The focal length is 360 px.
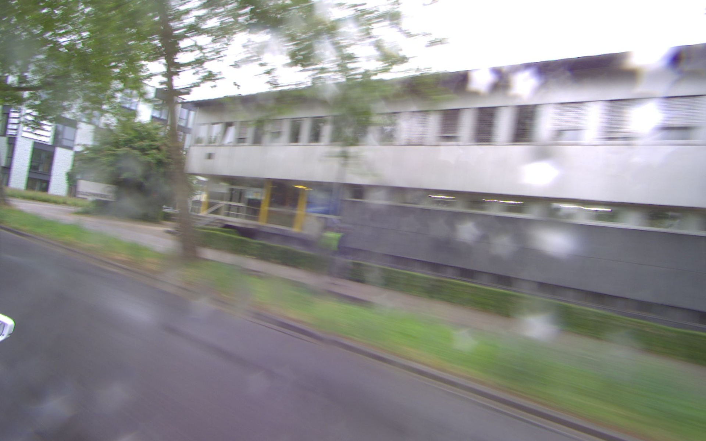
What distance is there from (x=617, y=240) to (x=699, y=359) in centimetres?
580

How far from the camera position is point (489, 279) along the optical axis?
578 inches

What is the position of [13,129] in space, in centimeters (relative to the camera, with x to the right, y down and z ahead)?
(-4088, -1165, 4345)

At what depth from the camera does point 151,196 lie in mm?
30159

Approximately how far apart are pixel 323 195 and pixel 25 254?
13.6 meters

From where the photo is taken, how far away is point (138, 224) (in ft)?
76.8

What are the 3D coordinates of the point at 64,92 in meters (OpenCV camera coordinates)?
(-14.48, -6.63, 18.15)

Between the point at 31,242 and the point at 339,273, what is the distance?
321 inches

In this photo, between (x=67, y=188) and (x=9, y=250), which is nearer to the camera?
(x=9, y=250)

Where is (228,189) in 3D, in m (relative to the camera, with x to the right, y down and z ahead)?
(-8.49, -2.64, 24.44)

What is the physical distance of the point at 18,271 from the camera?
6.31 meters

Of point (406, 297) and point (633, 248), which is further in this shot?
point (633, 248)

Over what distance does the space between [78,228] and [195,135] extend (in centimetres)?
1530

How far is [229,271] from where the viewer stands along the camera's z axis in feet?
24.1

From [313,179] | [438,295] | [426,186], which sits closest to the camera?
[438,295]

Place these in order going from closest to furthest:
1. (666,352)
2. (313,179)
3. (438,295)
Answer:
(666,352), (438,295), (313,179)

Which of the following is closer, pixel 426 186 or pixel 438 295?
pixel 438 295

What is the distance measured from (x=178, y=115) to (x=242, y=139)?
52.0 ft

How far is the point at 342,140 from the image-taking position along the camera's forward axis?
774 cm

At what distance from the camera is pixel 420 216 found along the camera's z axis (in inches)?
648

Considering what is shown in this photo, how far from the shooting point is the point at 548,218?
1377 cm

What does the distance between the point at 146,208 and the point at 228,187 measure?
10169 millimetres

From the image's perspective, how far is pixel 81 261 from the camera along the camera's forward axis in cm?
807
